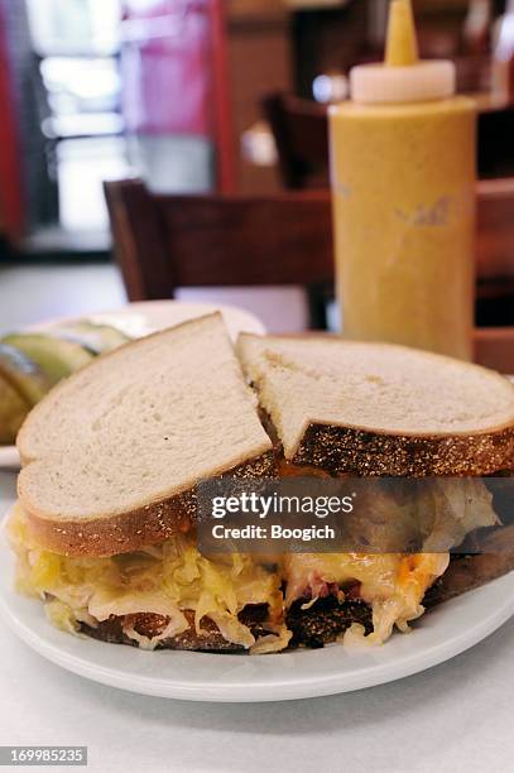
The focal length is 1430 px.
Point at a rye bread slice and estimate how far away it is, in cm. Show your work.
Pixel: (139, 441)
Edge pixels: (30, 524), (238, 365)
Size in pixels = sqrt((238 - 30)^2 + (524 - 365)^2) = 262 px
Actual size: about 10.6 cm
Distance from the camera = focal length * actual size / size in pixels = 1430 * 10.6 / 262 = 57.9 cm
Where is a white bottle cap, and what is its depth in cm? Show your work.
Pixel: (403, 82)
Edge pixels: (350, 86), (455, 78)
Size in pixels = sqrt((455 - 350)^2 + (86 - 78)^2) = 105 px
Actual size: about 5.2 cm
Distance from the camera = focal length * actual size / size in pixels = 1430 * 5.2 / 105 = 70.8 cm
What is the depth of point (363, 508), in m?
0.53
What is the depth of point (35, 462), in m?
0.59
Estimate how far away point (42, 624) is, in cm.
54.1
